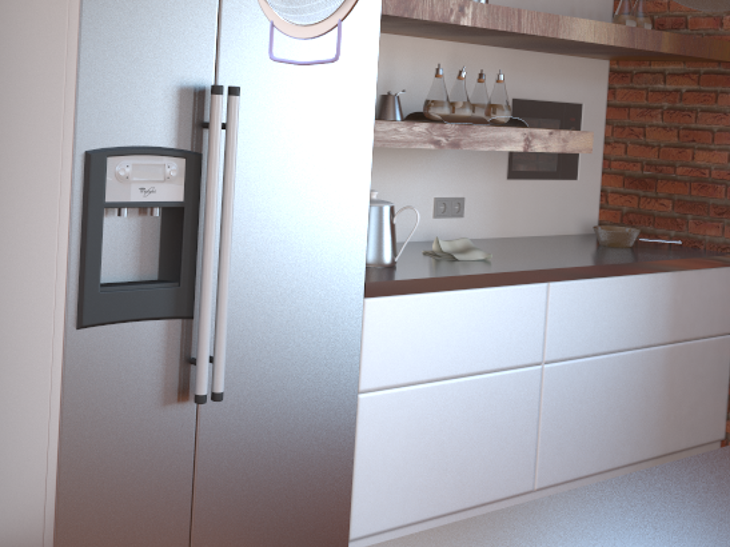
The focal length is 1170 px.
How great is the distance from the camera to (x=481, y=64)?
455cm

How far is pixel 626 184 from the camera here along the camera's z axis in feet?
16.6

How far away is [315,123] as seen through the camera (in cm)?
315

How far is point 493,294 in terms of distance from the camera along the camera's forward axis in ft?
12.2

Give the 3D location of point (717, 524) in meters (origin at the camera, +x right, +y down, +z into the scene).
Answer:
(0.41, 0.29, 1.39)

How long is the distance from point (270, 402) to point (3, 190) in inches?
34.6

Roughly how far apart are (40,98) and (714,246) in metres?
2.94

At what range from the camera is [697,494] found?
4.92 feet

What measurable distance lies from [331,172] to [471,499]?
4.03ft

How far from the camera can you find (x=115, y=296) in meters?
2.83

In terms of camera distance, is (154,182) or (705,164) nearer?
(154,182)

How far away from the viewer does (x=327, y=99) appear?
3162mm

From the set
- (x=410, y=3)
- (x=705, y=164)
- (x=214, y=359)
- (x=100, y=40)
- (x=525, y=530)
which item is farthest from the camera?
(x=705, y=164)

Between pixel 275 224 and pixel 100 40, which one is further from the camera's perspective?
pixel 275 224

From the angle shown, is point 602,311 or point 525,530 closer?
point 525,530

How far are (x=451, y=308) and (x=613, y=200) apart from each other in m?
1.77

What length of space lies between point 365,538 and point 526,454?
696 millimetres

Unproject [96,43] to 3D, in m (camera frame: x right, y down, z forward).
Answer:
(-0.62, -0.53, 2.70)

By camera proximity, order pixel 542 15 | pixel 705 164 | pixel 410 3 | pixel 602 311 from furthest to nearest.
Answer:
pixel 705 164, pixel 602 311, pixel 542 15, pixel 410 3

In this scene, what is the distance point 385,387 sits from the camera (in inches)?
137

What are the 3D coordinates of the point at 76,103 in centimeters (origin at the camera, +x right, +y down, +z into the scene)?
(-66, -39, 269)

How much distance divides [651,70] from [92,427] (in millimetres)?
3054

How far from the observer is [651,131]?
4935mm
